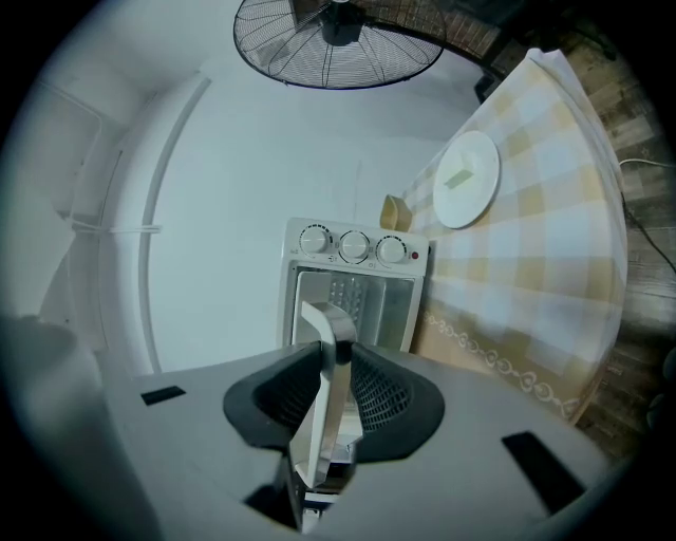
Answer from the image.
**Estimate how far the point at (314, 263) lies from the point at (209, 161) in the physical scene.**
898 millimetres

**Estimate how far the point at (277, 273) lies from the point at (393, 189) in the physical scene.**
584 millimetres

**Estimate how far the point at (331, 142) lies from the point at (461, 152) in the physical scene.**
613 millimetres

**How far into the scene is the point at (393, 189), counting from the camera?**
597 millimetres

